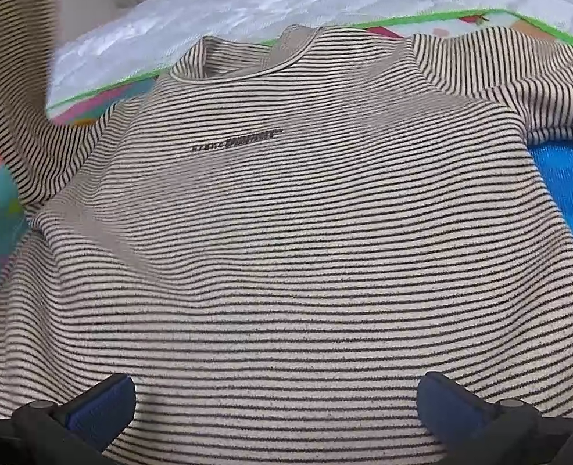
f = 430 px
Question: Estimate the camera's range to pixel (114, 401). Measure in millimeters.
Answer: 106 mm or so.

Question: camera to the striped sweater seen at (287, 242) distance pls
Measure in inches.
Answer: Depth: 7.3 in.

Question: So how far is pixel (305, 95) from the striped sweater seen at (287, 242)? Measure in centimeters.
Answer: Straight line: 11.9 cm.

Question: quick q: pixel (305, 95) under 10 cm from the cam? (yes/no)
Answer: no

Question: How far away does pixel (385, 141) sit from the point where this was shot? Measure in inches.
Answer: Close to 8.2 in.

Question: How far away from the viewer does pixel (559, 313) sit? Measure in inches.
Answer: 5.1 in from the camera.

